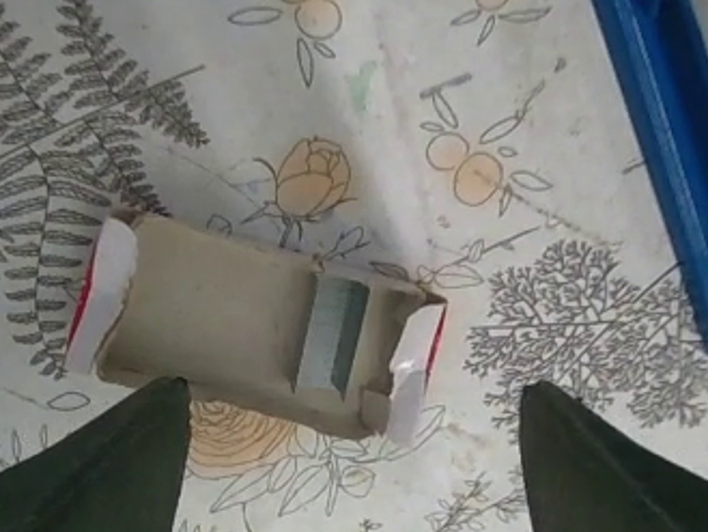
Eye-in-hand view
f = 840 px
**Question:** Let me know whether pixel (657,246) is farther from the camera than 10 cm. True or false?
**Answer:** true

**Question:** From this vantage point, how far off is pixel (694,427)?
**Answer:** 22.5 cm

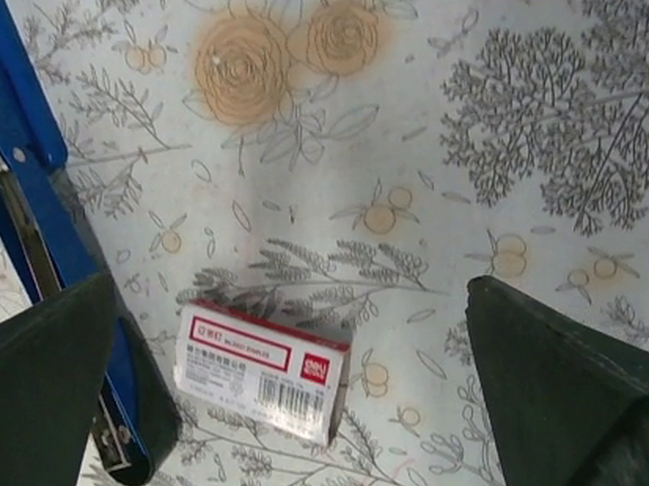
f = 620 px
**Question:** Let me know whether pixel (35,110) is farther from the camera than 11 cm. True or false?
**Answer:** true

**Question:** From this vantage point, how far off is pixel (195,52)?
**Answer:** 23.7 cm

